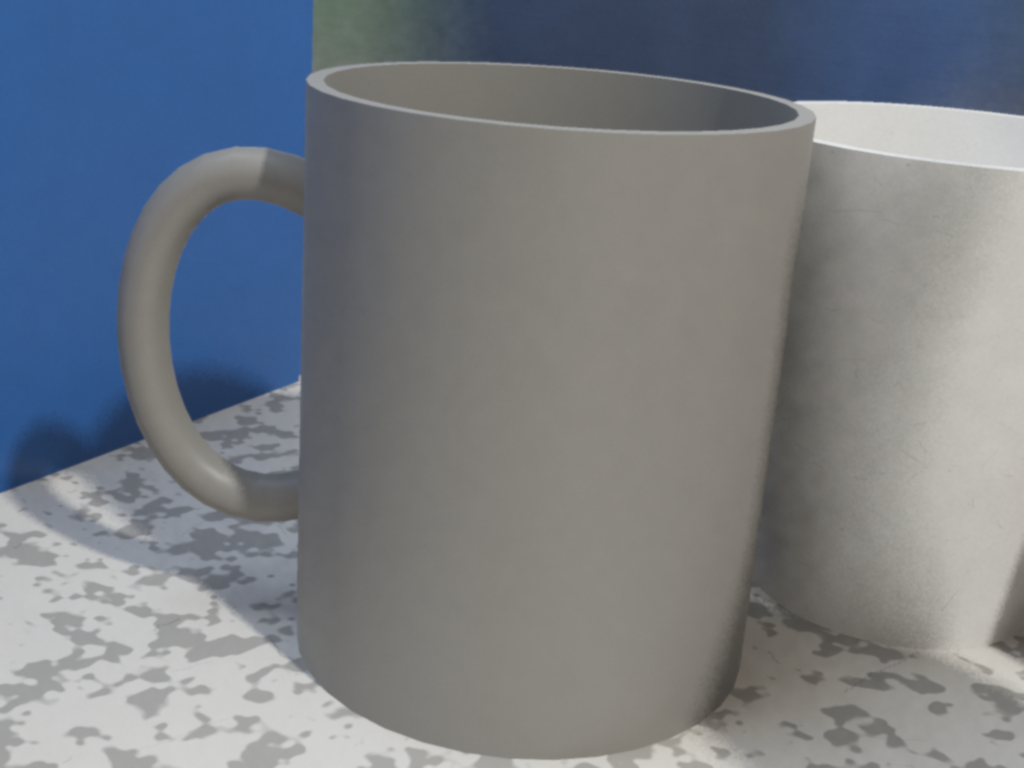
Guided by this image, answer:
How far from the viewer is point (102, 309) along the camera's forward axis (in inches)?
13.51

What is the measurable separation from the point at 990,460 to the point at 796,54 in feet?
0.85

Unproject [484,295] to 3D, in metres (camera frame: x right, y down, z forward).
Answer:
(-0.004, -0.014, 0.213)

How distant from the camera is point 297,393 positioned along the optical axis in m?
0.41

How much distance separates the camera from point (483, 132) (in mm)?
205

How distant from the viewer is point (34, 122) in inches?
12.29

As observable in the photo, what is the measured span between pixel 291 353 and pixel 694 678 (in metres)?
0.20

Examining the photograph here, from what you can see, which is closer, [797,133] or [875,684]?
[797,133]

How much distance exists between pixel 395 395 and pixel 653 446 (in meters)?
0.04

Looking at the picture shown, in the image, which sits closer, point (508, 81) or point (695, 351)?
point (695, 351)

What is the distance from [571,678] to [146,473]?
6.05 inches

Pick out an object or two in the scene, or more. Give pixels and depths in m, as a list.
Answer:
- cup (903, 383): 0.262 m

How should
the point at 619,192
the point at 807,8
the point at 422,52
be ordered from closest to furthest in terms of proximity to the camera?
the point at 619,192
the point at 807,8
the point at 422,52

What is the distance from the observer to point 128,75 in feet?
1.09

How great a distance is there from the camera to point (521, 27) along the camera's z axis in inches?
21.85

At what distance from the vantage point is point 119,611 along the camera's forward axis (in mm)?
279

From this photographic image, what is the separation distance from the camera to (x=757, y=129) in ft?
0.71

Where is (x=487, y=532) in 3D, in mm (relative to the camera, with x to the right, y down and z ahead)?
(-4, 25, 226)
